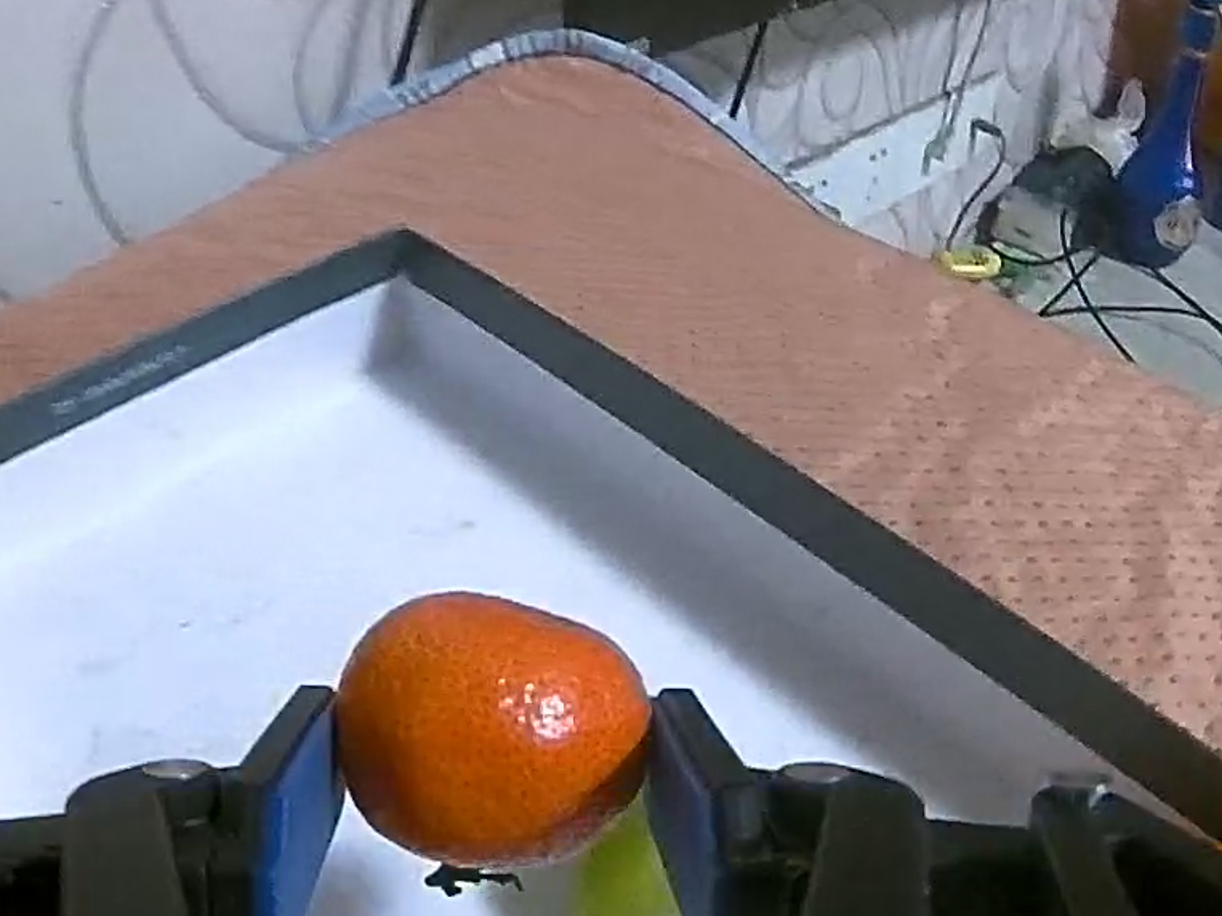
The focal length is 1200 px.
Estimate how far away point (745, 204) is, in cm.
43.9
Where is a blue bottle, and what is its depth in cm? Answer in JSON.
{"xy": [1182, 140], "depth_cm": 103.1}
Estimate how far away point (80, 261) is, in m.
0.516
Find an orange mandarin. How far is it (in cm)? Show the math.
Position in the image: (494, 724)
Edges: (337, 694), (640, 780)
Span in pixels = sqrt((640 - 337)**2 + (780 - 694)**2) = 315 px
Actual span ~ 3.7 cm
Depth = focal length * actual span / span in pixels = 1200 * 3.7 / 315 = 14.1 cm
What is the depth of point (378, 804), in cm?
13.4
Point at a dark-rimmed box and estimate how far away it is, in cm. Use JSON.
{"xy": [660, 418], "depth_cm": 27.2}
